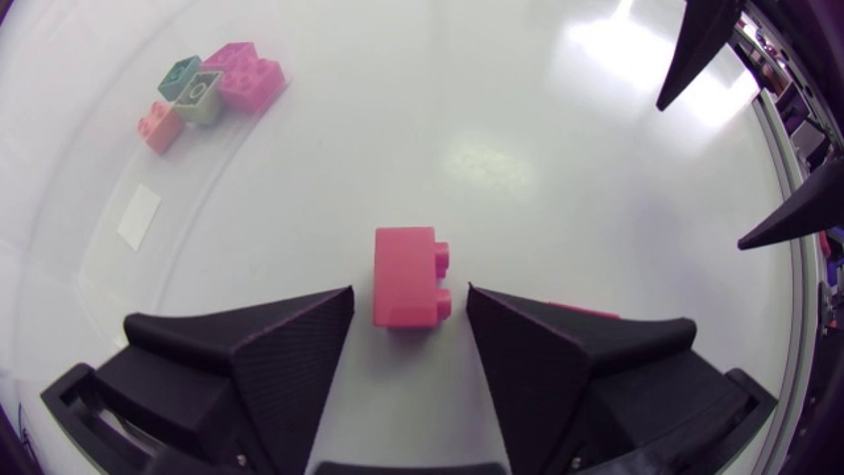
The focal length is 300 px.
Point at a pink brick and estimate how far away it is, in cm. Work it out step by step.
Position in the image: (412, 304)
Opposite edges: (412, 227), (412, 326)
Size in the image = 326 - 227 = 99 px
True size ~ 3.0 cm
Distance = focal length * true size / size in the image = 300 * 3.0 / 99 = 9.1 cm
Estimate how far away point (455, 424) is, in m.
0.10
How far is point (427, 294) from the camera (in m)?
0.09
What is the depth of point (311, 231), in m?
0.13
